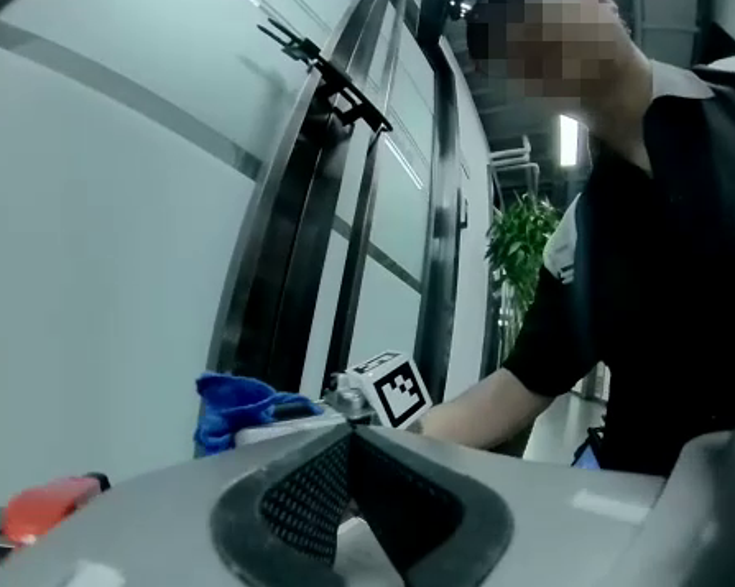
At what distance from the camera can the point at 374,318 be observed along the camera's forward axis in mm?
770

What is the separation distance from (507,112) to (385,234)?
3266mm

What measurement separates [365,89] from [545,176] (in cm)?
386.7

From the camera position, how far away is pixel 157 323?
0.944ft

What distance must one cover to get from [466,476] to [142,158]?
490 millimetres

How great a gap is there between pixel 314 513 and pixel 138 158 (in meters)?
0.466

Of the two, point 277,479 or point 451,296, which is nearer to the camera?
point 277,479

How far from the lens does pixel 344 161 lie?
25.15 inches

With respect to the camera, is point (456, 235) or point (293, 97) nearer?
point (293, 97)

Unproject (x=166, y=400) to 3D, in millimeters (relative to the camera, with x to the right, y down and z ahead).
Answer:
(-300, 158, 286)

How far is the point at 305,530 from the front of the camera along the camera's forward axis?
6.2cm

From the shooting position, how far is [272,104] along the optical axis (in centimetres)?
45.4

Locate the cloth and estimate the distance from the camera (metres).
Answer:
(231, 405), 0.182 metres

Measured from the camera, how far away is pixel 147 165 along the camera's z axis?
0.271 metres

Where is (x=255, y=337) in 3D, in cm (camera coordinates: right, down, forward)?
(-20.5, 8.0, 42.3)

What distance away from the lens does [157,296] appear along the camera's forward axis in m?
0.290

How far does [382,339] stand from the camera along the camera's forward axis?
2.660 feet

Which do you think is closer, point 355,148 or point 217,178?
point 217,178
